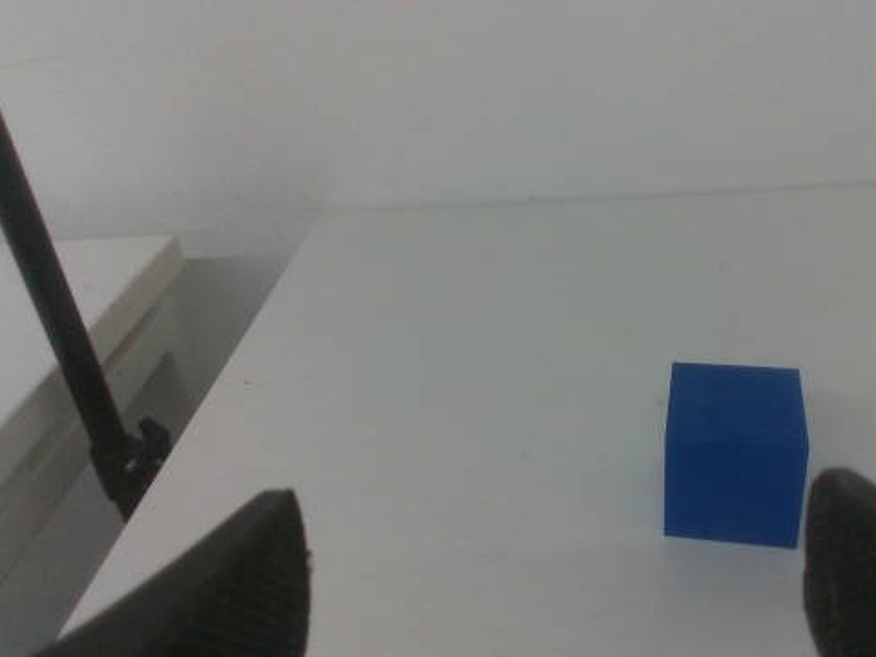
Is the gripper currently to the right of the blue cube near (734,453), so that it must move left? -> nope
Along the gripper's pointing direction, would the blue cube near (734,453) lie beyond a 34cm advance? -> nope
